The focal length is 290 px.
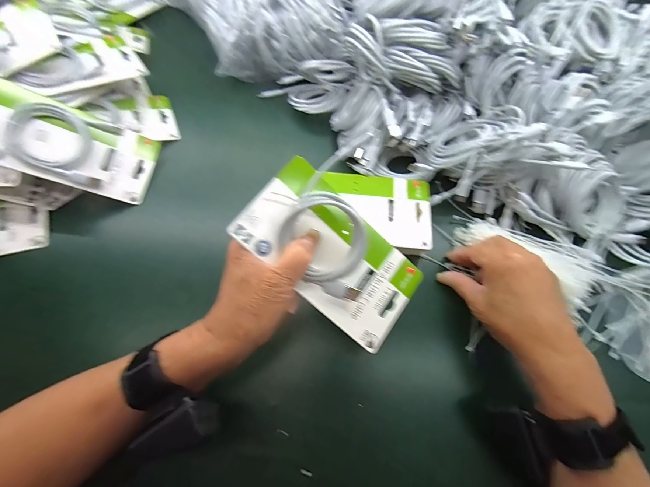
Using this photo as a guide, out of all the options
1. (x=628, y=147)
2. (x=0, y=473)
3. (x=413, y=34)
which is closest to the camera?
(x=0, y=473)

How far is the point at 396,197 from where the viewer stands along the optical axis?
0.38 m

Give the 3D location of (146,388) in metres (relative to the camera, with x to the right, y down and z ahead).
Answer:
(-0.147, 0.120, 0.239)

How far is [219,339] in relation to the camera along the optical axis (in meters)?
0.24

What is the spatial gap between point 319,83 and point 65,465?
0.54m

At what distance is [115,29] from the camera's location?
0.48 metres

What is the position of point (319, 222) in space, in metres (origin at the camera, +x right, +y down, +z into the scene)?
(-0.005, -0.021, 0.283)

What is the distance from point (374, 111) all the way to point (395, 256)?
19.1 centimetres

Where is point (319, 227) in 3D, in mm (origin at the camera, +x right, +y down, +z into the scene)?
(-6, -16, 282)

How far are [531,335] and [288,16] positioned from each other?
0.49 m

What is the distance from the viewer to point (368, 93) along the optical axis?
37.4 cm

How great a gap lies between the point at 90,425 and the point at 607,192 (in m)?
0.60

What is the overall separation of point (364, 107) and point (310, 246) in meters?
0.22

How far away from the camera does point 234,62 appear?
42.6 centimetres

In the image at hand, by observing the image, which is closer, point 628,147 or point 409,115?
point 409,115

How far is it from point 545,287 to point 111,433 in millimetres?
404

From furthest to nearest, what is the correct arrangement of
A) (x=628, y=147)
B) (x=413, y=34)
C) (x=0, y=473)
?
1. (x=628, y=147)
2. (x=413, y=34)
3. (x=0, y=473)

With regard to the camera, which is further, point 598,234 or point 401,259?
point 598,234

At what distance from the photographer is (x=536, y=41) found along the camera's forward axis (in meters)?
0.37

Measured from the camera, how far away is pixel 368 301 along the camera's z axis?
28.6 cm

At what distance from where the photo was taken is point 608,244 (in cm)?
36.6

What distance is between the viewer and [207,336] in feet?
0.79

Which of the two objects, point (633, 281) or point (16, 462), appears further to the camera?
point (633, 281)
